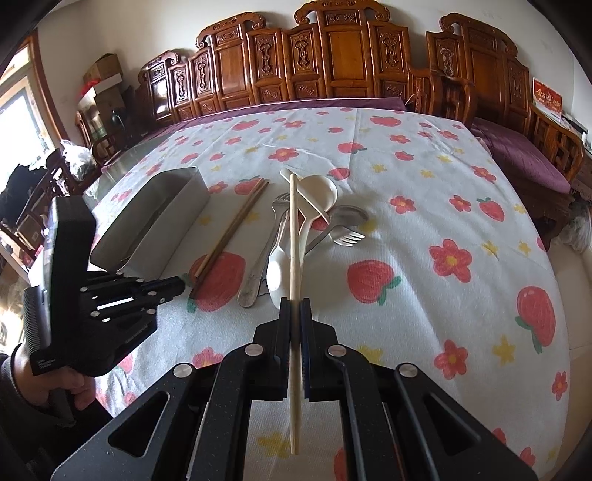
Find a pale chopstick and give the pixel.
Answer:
[293, 237]

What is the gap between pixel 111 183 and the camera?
56.7cm

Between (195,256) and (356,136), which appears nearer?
(195,256)

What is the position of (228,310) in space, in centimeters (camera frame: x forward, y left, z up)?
(21.3, 6.5, -6.0)

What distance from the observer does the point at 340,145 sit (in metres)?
0.393

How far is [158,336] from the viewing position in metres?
0.203

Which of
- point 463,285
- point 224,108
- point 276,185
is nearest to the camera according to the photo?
point 463,285

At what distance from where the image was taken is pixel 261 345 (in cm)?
8.0

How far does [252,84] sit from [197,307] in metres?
1.385

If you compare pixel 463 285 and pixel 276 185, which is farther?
pixel 276 185

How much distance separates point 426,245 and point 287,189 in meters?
0.204

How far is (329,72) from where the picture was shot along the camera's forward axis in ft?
3.102

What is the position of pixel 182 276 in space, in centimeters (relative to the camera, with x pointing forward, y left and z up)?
(25.1, 13.5, -3.2)

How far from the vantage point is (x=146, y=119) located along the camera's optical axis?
1.420 meters

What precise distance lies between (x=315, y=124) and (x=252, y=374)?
54.5 cm

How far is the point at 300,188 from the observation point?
275 millimetres

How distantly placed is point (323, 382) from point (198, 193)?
318 millimetres

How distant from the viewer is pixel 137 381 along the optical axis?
16.8 cm
